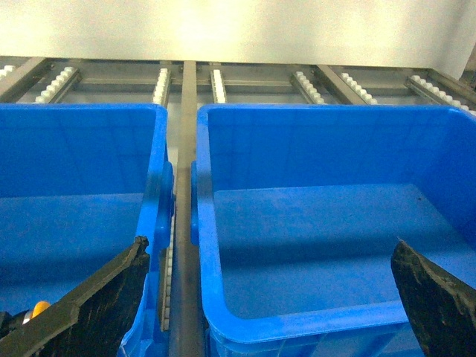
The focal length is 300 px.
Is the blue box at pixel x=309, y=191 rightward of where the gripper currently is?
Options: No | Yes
Yes

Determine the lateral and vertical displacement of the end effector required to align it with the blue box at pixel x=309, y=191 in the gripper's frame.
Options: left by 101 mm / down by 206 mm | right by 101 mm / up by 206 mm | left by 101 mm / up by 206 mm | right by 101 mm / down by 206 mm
right by 101 mm / down by 206 mm

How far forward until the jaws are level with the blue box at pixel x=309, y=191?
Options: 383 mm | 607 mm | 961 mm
383 mm

